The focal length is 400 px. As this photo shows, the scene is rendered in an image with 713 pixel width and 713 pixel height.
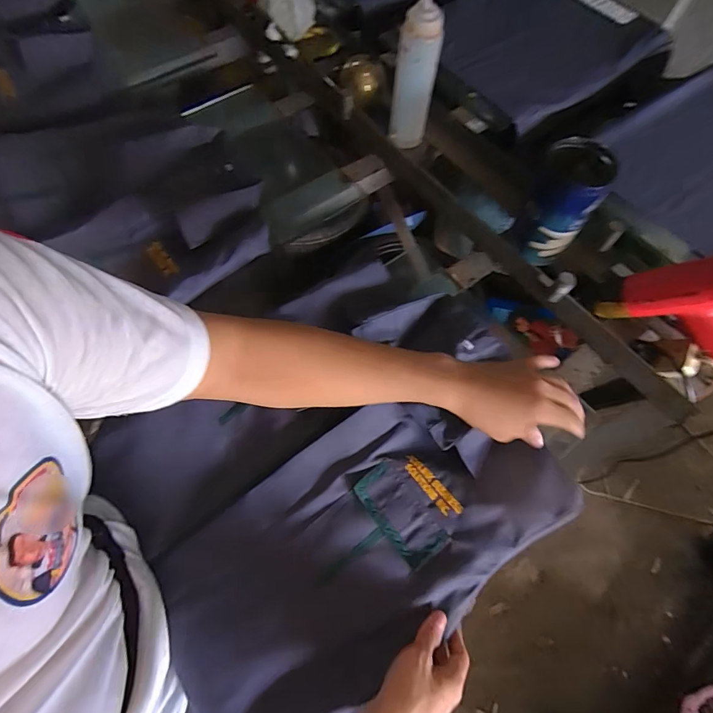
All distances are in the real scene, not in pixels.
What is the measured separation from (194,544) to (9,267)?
397mm

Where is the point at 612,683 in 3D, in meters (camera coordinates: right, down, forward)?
(0.766, 0.975, 1.196)

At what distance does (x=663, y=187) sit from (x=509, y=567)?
1.168 m

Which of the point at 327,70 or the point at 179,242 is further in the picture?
the point at 327,70

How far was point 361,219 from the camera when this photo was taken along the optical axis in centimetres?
144.5

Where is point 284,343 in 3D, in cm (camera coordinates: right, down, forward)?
(-6.7, -1.2, 37.8)

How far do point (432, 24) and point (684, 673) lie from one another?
1.748 metres

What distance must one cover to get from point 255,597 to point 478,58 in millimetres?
1277

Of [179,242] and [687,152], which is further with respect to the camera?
[687,152]

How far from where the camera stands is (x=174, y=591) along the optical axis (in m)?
0.476

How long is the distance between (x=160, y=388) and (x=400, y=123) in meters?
0.747

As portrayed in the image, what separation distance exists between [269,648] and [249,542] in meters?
0.112

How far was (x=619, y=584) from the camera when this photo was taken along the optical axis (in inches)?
51.74

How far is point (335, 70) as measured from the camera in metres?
0.937

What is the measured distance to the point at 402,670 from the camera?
1.321ft

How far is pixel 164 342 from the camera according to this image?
0.293 metres

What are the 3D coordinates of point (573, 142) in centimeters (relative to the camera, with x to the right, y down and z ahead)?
(33.5, -33.0, 61.4)

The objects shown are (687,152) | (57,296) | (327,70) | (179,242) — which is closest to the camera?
(57,296)

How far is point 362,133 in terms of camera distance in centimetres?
85.8

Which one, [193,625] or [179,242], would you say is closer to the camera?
[193,625]

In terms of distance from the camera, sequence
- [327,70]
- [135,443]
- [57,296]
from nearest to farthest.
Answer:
[57,296], [135,443], [327,70]

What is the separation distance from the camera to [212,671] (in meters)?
0.445

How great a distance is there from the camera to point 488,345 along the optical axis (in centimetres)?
57.8
